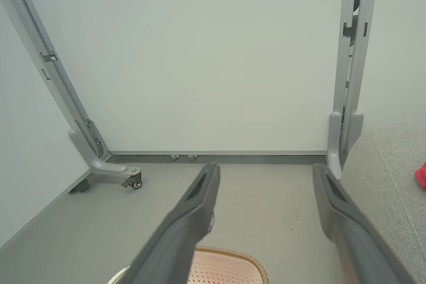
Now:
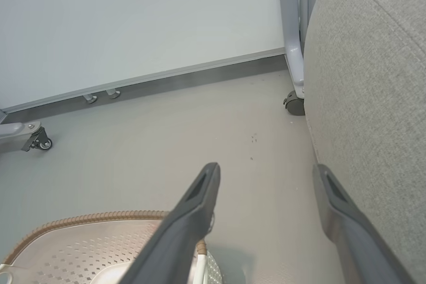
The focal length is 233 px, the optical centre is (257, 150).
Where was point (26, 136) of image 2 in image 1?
[126, 175]
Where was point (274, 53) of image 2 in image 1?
[318, 153]
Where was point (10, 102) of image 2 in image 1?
[118, 147]
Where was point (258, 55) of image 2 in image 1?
[306, 153]
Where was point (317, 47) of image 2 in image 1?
[352, 174]
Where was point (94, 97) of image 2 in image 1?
[177, 156]
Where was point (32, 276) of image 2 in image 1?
hidden
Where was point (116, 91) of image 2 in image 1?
[195, 155]
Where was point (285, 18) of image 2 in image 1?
[330, 134]
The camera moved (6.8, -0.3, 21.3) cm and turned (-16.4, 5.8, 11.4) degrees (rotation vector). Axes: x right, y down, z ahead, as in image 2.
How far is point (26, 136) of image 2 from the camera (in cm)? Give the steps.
Same point in image 1: (126, 175)
Lens distortion: too large to triangulate
Depth by eye: about 65.0 cm
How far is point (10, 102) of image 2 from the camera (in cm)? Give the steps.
Same point in image 1: (118, 147)
Lens distortion: too large to triangulate
Depth by eye: about 71.0 cm
